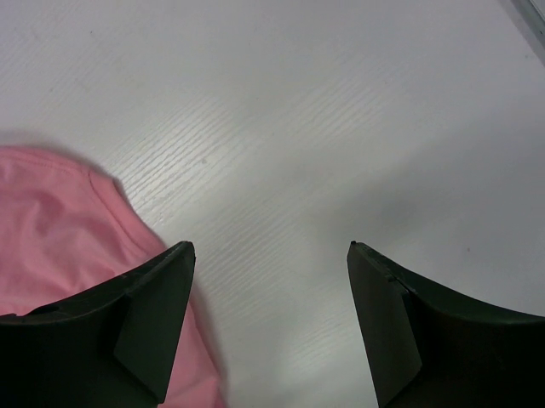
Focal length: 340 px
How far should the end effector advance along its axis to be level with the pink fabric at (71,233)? 78 mm
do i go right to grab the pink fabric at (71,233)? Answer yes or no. no
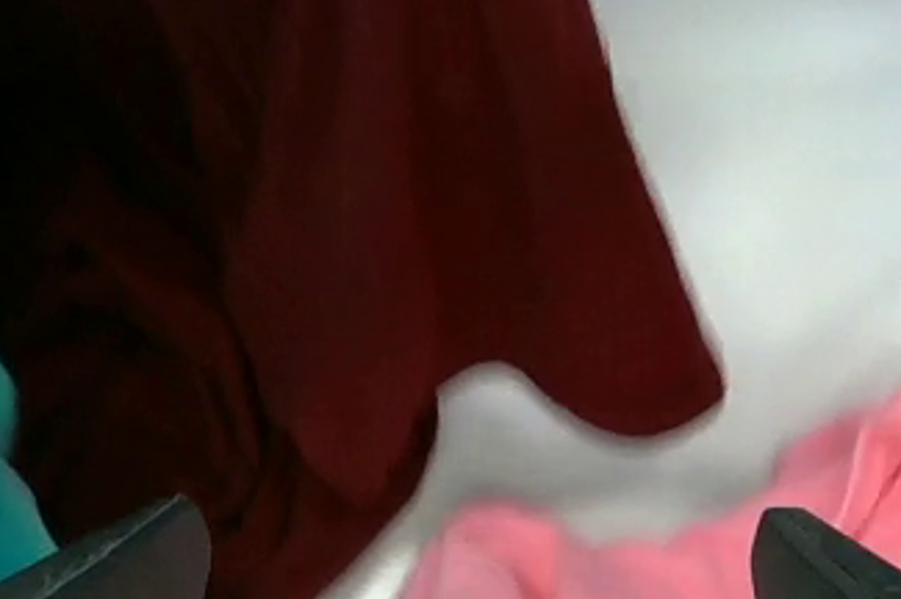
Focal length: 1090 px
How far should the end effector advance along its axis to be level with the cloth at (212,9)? 211 mm
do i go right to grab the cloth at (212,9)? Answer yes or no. no
